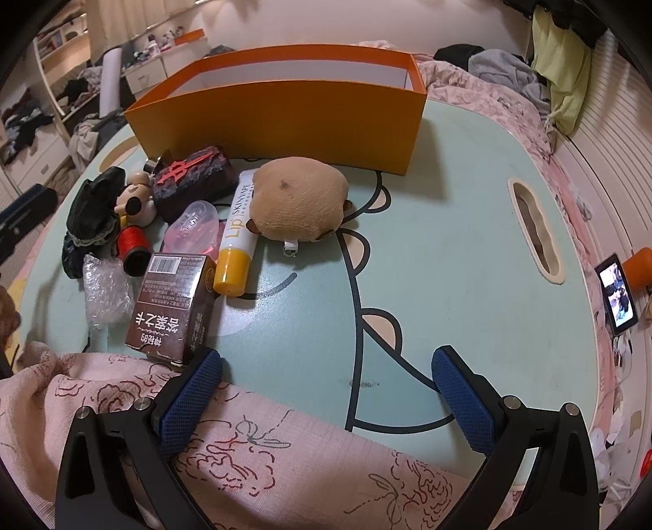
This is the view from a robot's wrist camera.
Query: Is the camera more than 0.2 m away from the spot at pixel 187,352?
Result: no
Query: What depth would a depth sensor at the camera report for the spot at pixel 408,270?
Result: 0.132 m
Query: Quick one: depth of the spot at pixel 159,254?
Result: 0.117 m
Query: Work out how far the spot at pixel 225,123 is from the camera's viewpoint.
Result: 0.145 m
Query: Please tell me the depth of the spot at pixel 338,138 as seen from the camera.
Result: 0.148 m
Query: What depth would a depth sensor at the camera report for the spot at pixel 502,337?
Result: 0.111 m
Query: From the spot at pixel 494,198, how far is the spot at pixel 187,352?
Result: 0.226 m
